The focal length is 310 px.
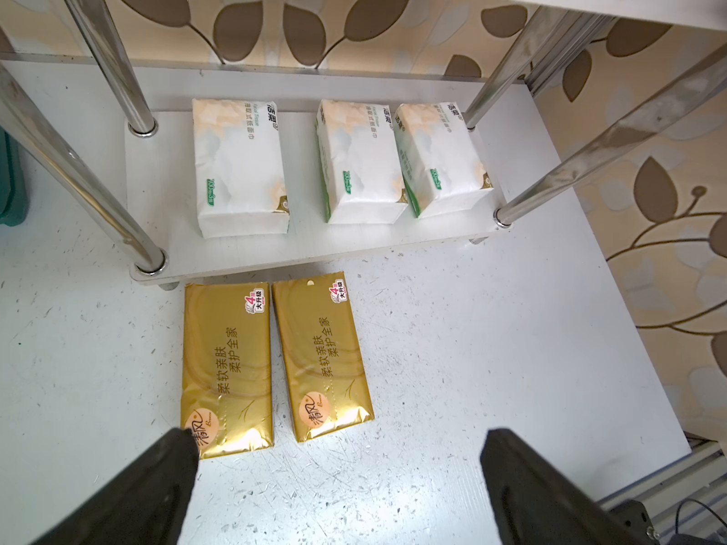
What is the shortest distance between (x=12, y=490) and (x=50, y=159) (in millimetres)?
318

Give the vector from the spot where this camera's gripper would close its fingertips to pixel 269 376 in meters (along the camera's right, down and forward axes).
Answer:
(-0.088, 0.048, 0.204)

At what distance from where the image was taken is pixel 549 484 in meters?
0.07

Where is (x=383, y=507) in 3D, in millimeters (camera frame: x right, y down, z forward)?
(22, 258, 359)

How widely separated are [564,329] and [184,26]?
736mm

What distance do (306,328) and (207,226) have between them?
0.14 metres

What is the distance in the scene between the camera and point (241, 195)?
288mm

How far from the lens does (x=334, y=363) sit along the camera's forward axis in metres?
0.32

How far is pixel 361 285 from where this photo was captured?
17.06 inches

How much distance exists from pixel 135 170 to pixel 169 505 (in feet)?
1.16

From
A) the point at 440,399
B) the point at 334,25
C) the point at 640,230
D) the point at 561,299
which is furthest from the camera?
the point at 640,230

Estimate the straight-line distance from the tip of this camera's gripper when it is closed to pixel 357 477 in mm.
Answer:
318

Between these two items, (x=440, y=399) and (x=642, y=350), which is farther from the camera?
(x=642, y=350)

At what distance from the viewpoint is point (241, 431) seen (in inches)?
10.68

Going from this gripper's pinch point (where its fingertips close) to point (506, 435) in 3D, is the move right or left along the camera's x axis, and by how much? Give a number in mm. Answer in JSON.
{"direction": "right", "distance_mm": 48}

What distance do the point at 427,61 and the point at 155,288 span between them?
61.6 centimetres

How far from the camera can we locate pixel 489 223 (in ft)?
1.49

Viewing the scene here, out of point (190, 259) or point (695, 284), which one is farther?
point (695, 284)

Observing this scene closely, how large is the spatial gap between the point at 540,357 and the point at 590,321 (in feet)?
0.43

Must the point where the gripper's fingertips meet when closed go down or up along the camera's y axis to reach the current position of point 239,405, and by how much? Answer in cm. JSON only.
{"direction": "down", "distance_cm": 6.6}

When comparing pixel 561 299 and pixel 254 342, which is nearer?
pixel 254 342

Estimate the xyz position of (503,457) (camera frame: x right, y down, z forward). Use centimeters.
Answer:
(3.9, 5.0, 9.0)

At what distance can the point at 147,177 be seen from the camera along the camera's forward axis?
0.32 metres

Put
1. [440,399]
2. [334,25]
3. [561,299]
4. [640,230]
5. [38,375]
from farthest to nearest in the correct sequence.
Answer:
1. [640,230]
2. [561,299]
3. [334,25]
4. [440,399]
5. [38,375]

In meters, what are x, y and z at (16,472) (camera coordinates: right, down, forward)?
(-0.331, 0.178, 0.264)

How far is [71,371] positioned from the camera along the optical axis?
0.980 feet

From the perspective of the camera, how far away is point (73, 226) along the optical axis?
13.32 inches
